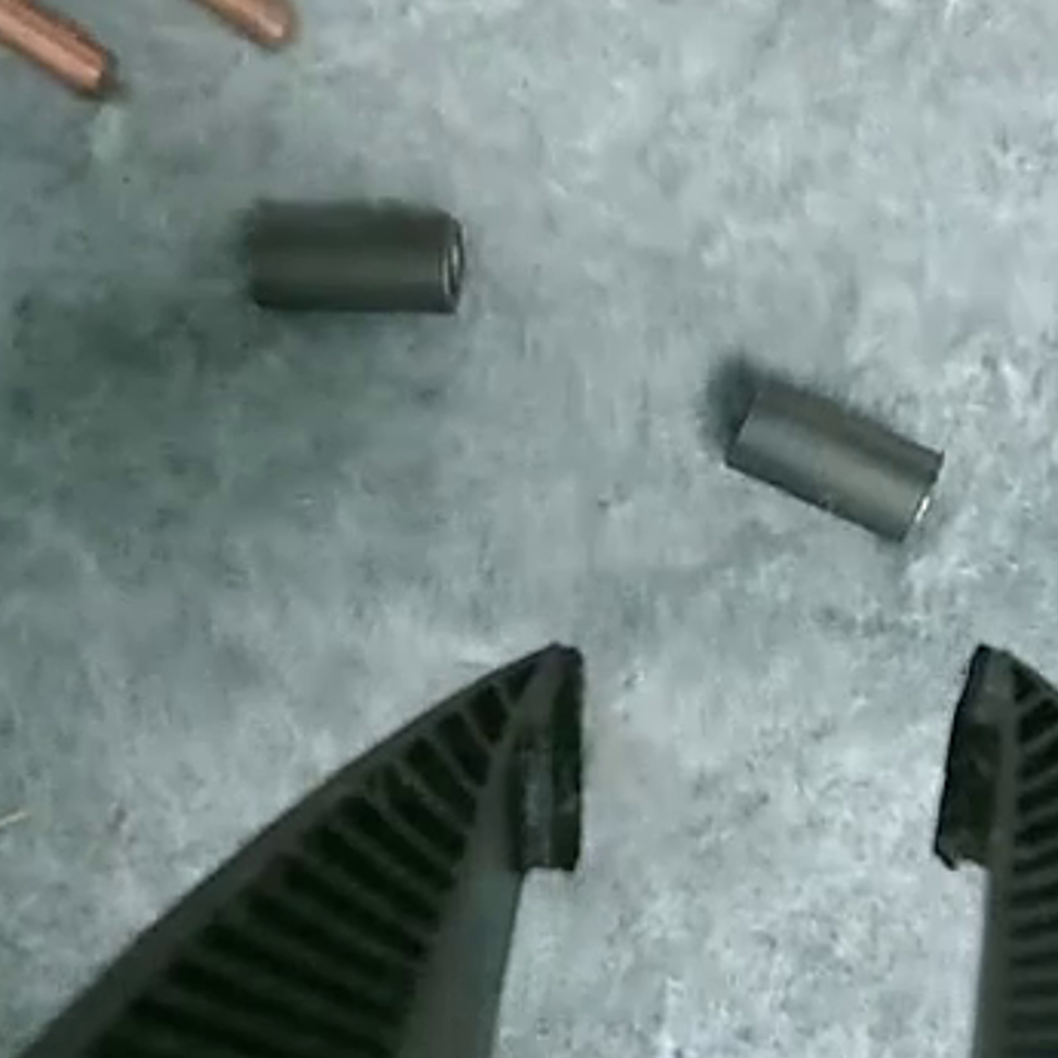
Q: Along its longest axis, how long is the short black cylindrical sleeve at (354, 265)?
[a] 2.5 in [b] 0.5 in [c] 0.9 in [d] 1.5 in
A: d
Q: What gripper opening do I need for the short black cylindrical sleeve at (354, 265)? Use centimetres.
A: 1.9 cm
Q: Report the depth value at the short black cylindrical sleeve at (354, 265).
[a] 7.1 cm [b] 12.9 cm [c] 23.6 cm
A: c
